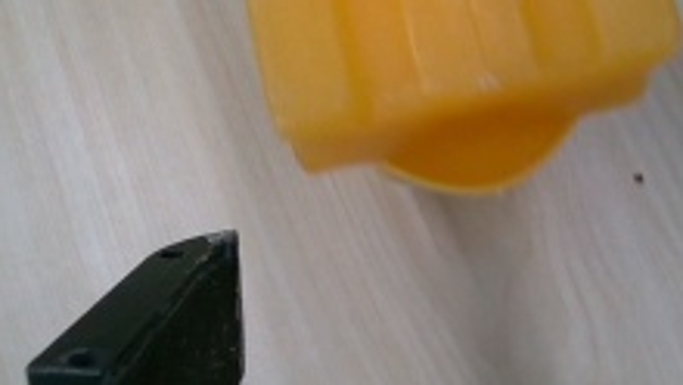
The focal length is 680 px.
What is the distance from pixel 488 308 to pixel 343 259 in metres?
0.043

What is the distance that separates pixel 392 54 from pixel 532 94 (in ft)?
0.079

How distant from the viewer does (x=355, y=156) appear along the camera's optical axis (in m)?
0.127

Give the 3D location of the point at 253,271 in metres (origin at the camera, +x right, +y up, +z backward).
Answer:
(-0.024, -0.022, -0.194)

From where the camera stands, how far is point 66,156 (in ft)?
0.690

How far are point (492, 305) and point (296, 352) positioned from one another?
55 mm

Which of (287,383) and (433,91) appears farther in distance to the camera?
(287,383)

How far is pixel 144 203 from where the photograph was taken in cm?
20.3

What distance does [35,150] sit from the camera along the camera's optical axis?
21.2 centimetres

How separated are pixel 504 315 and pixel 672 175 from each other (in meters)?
0.063

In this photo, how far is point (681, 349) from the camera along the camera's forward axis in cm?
17.3

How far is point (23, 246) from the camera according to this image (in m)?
0.205

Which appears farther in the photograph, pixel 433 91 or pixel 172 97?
pixel 172 97

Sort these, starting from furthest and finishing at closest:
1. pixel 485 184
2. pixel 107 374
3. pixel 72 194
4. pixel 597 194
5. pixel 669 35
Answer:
pixel 72 194, pixel 597 194, pixel 485 184, pixel 669 35, pixel 107 374

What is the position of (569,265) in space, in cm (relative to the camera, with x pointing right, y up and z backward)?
(6.4, -2.0, -18.2)

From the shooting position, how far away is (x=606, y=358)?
175mm

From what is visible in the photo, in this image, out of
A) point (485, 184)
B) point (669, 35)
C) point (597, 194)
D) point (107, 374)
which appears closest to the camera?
point (107, 374)

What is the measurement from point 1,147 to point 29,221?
25 mm

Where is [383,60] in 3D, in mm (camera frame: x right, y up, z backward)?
(7, 22, -112)

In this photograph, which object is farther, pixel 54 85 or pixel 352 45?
pixel 54 85

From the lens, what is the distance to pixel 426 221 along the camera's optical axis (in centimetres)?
19.0

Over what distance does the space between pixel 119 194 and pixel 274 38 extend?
10.7 centimetres

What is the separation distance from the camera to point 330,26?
0.377 feet
